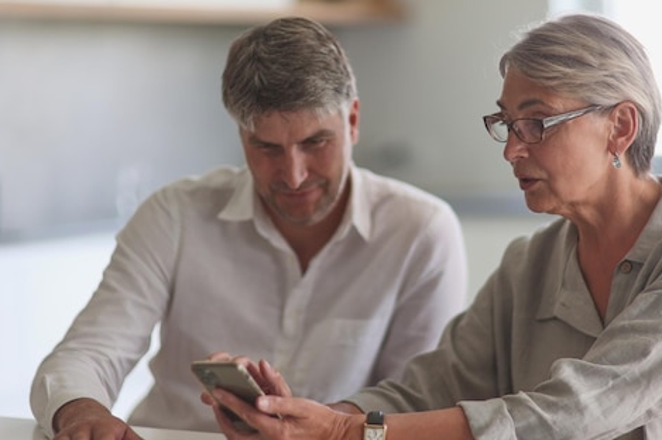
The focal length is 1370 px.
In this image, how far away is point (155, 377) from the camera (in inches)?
99.4

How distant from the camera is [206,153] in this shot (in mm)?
4985

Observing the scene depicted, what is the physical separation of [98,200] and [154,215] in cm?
218

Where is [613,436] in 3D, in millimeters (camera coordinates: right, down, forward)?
(364, 280, 1760)

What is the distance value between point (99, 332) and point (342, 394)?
435 mm

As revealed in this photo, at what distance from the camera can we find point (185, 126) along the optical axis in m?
4.89

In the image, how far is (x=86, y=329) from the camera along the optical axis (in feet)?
7.58

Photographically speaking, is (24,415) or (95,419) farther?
(24,415)

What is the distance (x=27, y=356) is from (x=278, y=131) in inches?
67.7

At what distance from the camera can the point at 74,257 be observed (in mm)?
3864

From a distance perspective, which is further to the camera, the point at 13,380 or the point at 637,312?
the point at 13,380

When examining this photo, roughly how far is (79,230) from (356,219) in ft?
5.93

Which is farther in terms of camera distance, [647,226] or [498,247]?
[498,247]

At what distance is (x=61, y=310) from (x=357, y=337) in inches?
63.5

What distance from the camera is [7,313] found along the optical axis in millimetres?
3654

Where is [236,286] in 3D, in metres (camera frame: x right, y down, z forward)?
(-0.17, 0.12, 2.48)

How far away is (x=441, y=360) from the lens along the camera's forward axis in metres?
2.15

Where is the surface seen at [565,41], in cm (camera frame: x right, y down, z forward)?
(33, -25, 190)

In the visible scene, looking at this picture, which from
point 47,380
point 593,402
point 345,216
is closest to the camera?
point 593,402

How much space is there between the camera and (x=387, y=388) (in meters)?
2.12

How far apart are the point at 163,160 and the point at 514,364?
289 centimetres

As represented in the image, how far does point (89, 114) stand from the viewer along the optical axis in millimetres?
4548

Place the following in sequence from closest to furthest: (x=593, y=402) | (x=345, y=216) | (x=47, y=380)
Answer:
(x=593, y=402)
(x=47, y=380)
(x=345, y=216)
